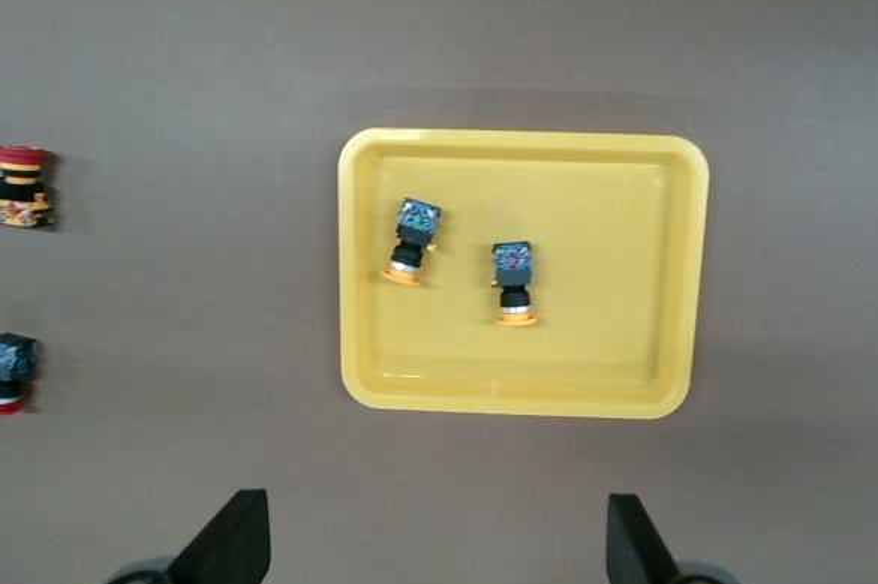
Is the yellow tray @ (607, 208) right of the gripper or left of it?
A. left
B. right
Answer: B. right
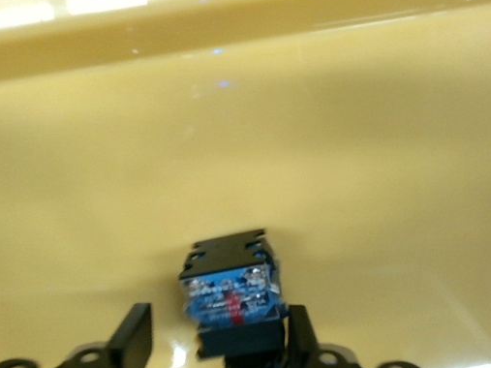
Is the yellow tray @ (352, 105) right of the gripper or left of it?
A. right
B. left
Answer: A. right
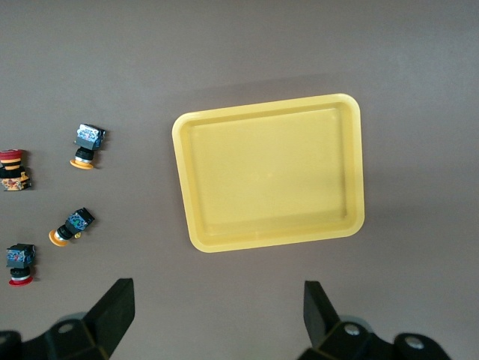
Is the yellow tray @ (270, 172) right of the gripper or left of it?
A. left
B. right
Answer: B. right
